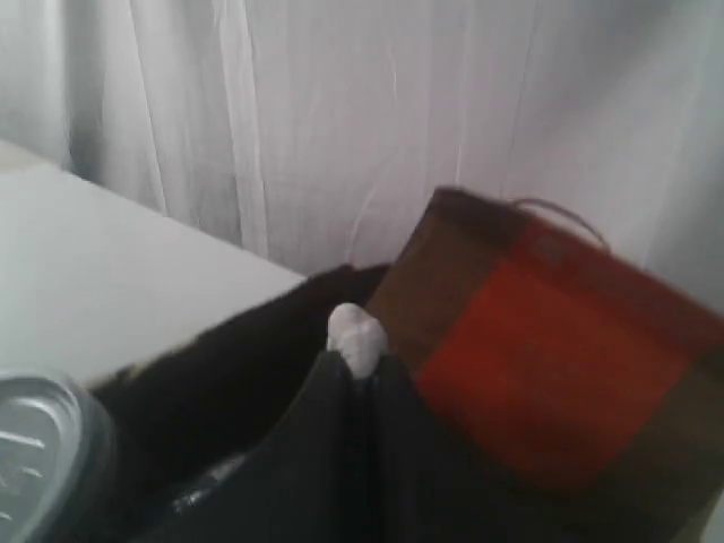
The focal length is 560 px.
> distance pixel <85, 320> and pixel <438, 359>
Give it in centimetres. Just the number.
57.4
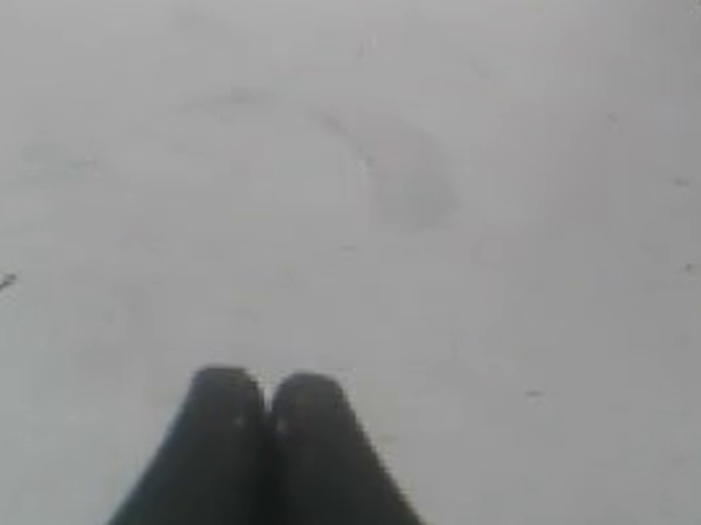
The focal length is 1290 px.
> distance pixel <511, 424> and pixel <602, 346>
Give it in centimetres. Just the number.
4.0
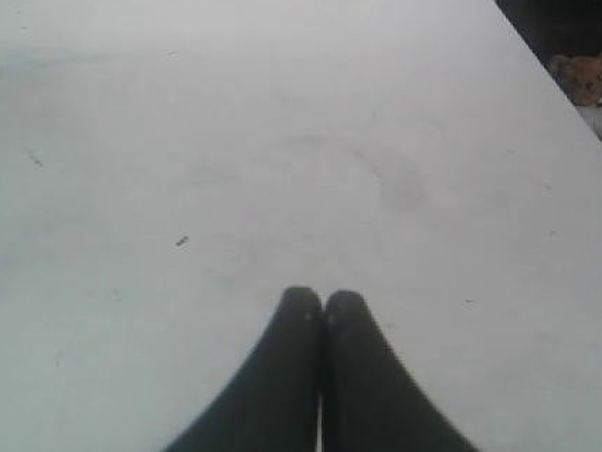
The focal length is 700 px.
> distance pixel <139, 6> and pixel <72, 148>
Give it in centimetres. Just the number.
18.0
